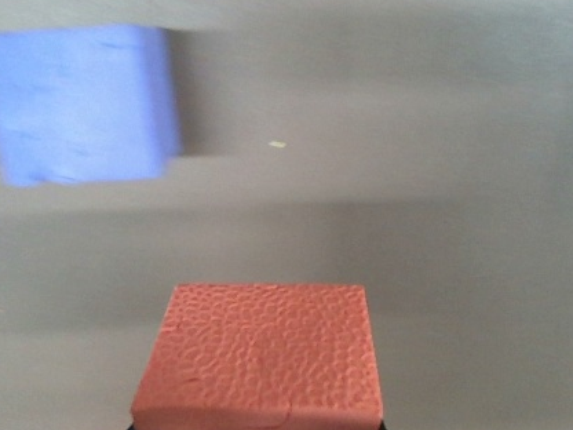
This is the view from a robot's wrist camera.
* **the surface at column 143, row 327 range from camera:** 0.305 metres
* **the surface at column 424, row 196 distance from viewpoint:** 0.286 metres
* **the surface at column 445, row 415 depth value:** 0.336 metres
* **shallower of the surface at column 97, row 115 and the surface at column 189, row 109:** the surface at column 97, row 115
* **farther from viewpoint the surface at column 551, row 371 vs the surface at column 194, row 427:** the surface at column 551, row 371
